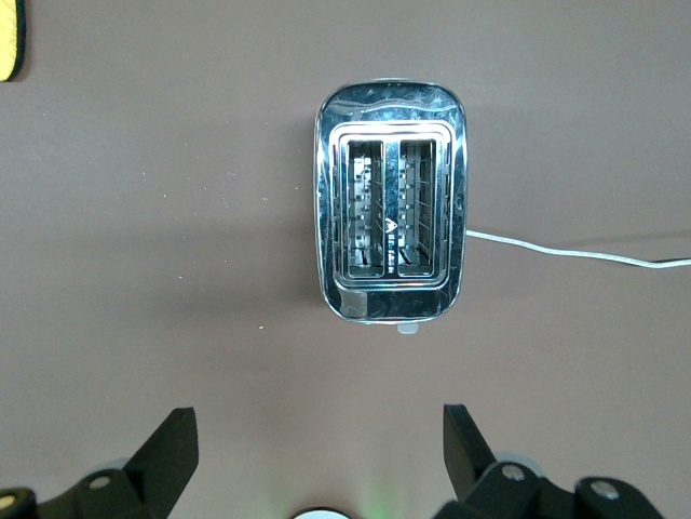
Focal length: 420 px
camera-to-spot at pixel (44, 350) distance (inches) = 25.7
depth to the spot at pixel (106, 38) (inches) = 21.9
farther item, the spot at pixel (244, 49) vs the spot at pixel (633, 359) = spot at pixel (633, 359)
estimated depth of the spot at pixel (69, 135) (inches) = 23.0
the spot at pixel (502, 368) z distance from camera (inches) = 25.8
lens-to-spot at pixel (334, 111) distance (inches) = 15.9
